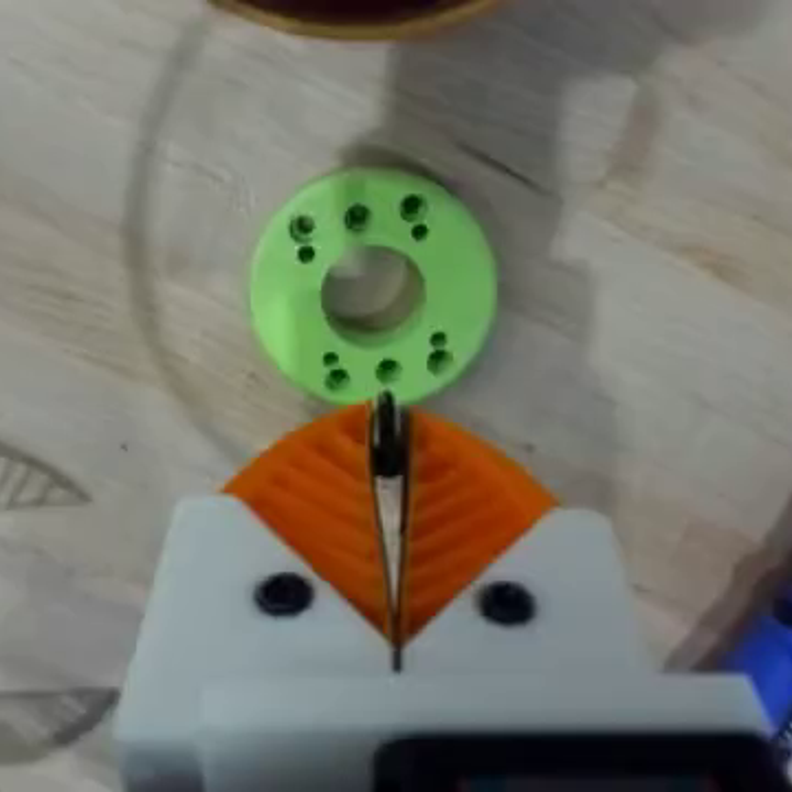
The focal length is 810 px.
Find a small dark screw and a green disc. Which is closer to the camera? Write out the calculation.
Small dark screw: pixel (284, 592), depth ≈ 14.0 cm
Green disc: pixel (372, 207), depth ≈ 27.1 cm
Comparison: 14.0 < 27.1
Closer: small dark screw
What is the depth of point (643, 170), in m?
0.29
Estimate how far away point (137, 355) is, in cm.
31.1
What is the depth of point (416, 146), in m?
0.28
